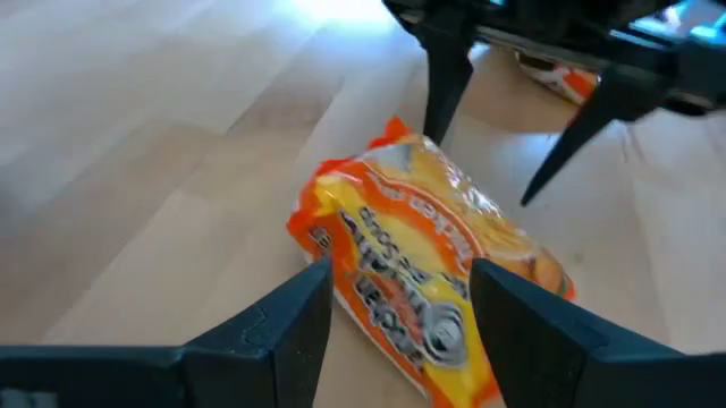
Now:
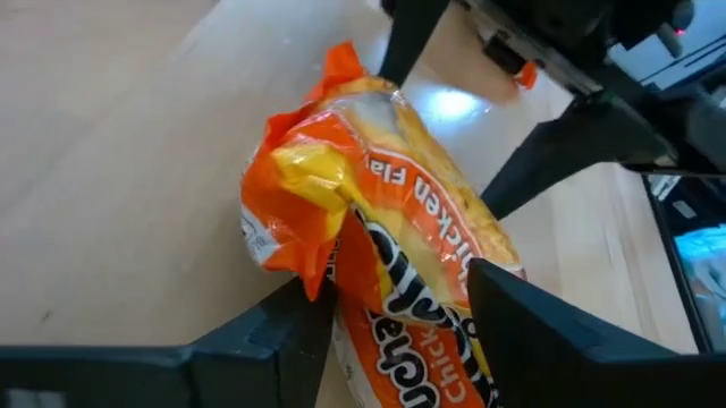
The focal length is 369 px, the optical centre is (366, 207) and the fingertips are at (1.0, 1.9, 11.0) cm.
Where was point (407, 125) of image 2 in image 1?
[420, 163]
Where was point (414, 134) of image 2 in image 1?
[423, 169]
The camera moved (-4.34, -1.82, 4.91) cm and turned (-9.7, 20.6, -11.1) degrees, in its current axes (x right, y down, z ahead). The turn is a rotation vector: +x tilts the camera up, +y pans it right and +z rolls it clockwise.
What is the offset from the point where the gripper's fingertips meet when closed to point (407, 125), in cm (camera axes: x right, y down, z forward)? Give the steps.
Same point in image 1: (420, 163)
Lens distortion: small
Corrected for the turn = (420, 163) rotated by (9.7, -20.6, 11.1) degrees = (300, 95)
Parallax in x = 300 - 407 = -107 px
Pixels from centre = 300 - 366 = -66 px
Depth = (focal length * move right - pixels from centre * move ahead) / parallax = (369 * (-4.34) - (-66) * 4.91) / (-107) = (-1601.46 - (-324.06)) / (-107) = -1277.4 / (-107) = 11.9 cm
Right of the camera = (x - centre x) * depth / focal length = (407 - 366) * 11.9 / 369 = 1.3 cm
Down from the camera = (y - centre y) * depth / focal length = (125 - 207) * 11.9 / 369 = -2.6 cm
From the fingertips = (right, down, depth) - fingertips = (1.3, -2.6, 11.9) - (1.0, 1.9, 11.0) = (0.3, -4.5, 0.9) cm
Would the fingertips close on that exact spot? no
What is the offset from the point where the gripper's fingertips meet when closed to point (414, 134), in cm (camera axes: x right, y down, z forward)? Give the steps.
Same point in image 1: (423, 169)
Lens distortion: small
Corrected for the turn = (423, 169) rotated by (9.7, -20.6, 11.1) degrees = (302, 102)
Parallax in x = 302 - 414 = -112 px
Pixels from centre = 302 - 366 = -64 px
Depth = (focal length * move right - pixels from centre * move ahead) / parallax = (369 * (-4.34) - (-64) * 4.91) / (-112) = (-1601.46 - (-314.24)) / (-112) = -1287.22 / (-112) = 11.5 cm
Right of the camera = (x - centre x) * depth / focal length = (414 - 366) * 11.5 / 369 = 1.5 cm
Down from the camera = (y - centre y) * depth / focal length = (134 - 207) * 11.5 / 369 = -2.3 cm
From the fingertips = (right, down, depth) - fingertips = (1.5, -2.3, 11.5) - (1.0, 1.9, 11.0) = (0.5, -4.2, 0.5) cm
Would the fingertips close on that exact spot? no
